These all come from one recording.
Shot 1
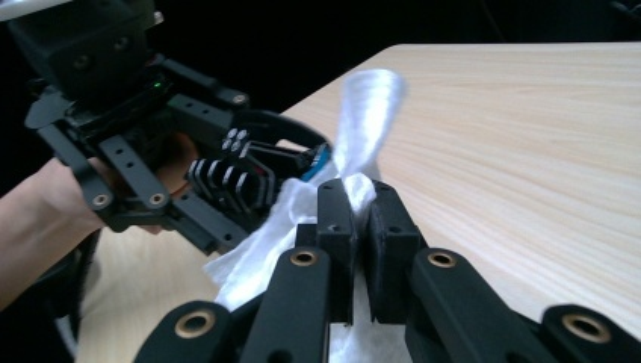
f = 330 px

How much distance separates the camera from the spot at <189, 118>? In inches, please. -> Measured from the camera, the spot at <189, 118> is 6.7 in away.
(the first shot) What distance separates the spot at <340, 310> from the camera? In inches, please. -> The distance between the lens and the spot at <340, 310> is 3.1 in.
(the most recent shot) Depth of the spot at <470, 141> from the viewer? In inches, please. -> The distance from the camera to the spot at <470, 141> comes out to 12.3 in.
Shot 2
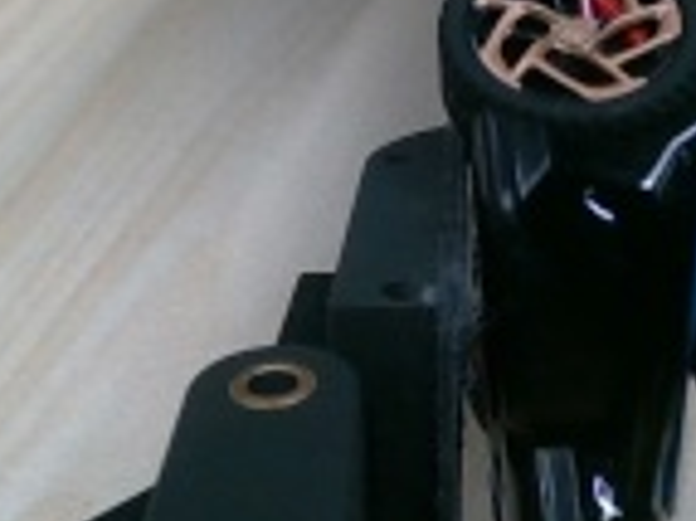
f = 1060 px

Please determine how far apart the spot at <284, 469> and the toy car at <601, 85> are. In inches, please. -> The spot at <284, 469> and the toy car at <601, 85> are 1.2 in apart.
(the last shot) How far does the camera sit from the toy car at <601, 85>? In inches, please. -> Looking through the camera, the toy car at <601, 85> is about 2.7 in away.
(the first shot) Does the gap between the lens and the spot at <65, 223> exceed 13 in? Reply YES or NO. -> NO.
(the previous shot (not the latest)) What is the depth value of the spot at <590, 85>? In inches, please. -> Measured from the camera, the spot at <590, 85> is 12.2 in away.
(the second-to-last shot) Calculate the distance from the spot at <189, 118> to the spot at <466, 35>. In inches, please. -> The actual distance between the spot at <189, 118> and the spot at <466, 35> is close to 58.0 in.
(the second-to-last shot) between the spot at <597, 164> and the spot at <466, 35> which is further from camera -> Comparing how far the spot at <597, 164> and the spot at <466, 35> are from the camera, the farther is the spot at <466, 35>.
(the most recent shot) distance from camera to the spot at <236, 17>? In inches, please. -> Measured from the camera, the spot at <236, 17> is 7.0 in away.
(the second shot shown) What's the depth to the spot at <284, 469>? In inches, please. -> The distance from the camera to the spot at <284, 469> comes out to 2.5 in.
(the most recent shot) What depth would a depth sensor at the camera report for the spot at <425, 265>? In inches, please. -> Relative to the camera, the spot at <425, 265> sits at a depth of 2.9 in.
